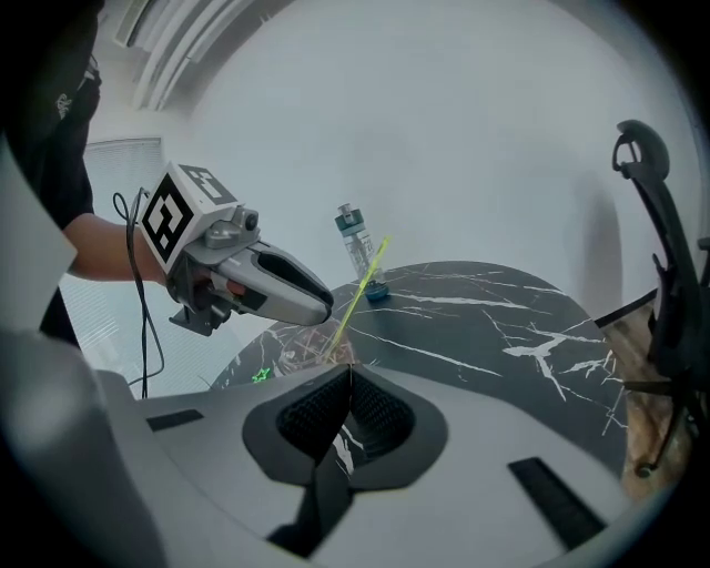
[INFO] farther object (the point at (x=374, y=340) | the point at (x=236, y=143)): The point at (x=236, y=143).
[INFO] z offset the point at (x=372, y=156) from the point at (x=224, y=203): 18.9 inches.
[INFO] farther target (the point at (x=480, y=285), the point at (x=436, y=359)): The point at (x=480, y=285).
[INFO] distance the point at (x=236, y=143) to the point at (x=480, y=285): 50.2 inches.
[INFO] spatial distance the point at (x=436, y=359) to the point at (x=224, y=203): 11.7 inches.
